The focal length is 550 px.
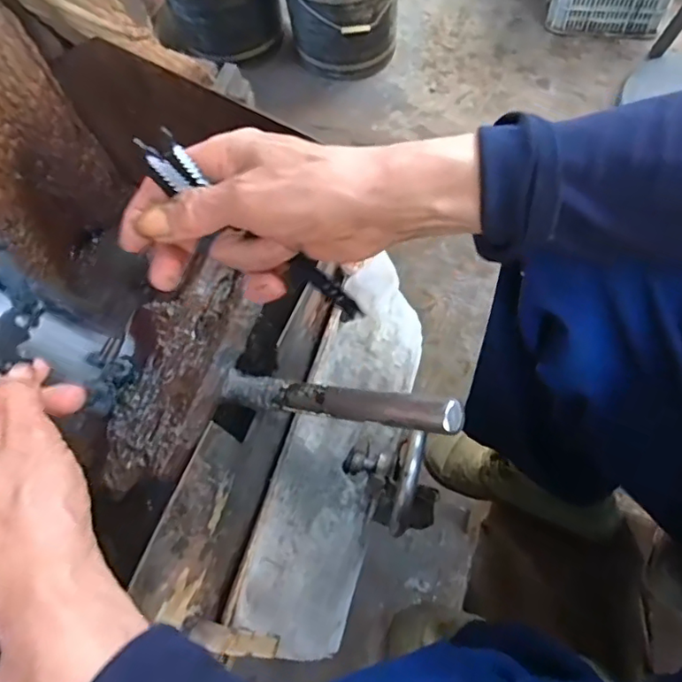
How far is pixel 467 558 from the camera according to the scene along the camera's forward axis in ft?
3.858

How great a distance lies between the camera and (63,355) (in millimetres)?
500

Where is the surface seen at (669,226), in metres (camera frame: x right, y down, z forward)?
(0.169, -0.059, 0.264)

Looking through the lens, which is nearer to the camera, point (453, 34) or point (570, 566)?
point (570, 566)

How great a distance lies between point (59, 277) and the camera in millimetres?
561

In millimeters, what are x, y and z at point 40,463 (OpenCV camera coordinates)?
(-137, 55, 272)

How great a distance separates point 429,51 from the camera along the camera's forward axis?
5.608ft

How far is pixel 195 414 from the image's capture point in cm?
37.9

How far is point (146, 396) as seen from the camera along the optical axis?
1.267ft

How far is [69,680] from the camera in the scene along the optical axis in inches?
8.67

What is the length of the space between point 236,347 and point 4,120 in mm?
297

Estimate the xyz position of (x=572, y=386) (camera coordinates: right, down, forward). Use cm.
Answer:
(15.4, 2.9, 35.4)

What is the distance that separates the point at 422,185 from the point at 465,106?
1.530 metres

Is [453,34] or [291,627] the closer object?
[291,627]

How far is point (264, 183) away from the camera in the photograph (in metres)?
0.263

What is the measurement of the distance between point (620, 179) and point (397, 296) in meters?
0.346

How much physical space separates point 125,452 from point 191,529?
0.064m

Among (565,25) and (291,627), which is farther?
(565,25)

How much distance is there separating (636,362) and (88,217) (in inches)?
21.49

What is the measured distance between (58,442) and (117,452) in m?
0.085

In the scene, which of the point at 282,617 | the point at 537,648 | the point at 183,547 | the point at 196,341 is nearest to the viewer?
the point at 183,547

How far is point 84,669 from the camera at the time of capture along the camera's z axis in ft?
0.729

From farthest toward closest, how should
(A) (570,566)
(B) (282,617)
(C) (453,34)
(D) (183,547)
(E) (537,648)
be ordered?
(C) (453,34) → (A) (570,566) → (E) (537,648) → (B) (282,617) → (D) (183,547)
